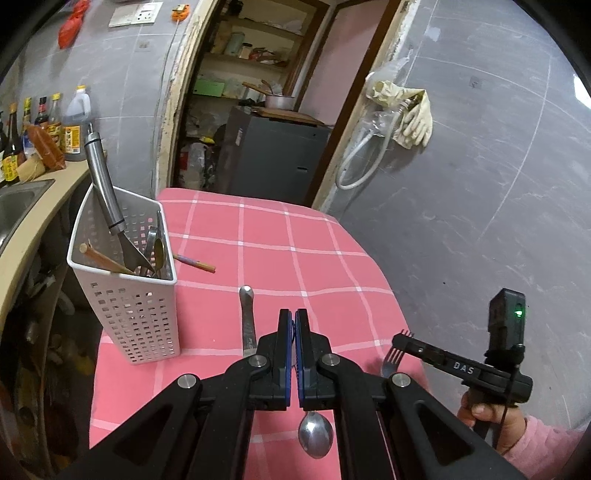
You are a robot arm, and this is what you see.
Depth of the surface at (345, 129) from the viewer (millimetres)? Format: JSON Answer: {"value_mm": 847}
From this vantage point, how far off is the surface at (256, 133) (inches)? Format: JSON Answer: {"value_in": 40.6}
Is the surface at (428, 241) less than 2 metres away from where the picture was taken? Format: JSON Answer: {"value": true}
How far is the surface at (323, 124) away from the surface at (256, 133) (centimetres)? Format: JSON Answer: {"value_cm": 42.1}
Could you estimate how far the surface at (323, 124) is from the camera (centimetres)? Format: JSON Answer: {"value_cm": 117.7}
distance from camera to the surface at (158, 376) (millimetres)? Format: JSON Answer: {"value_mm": 193}
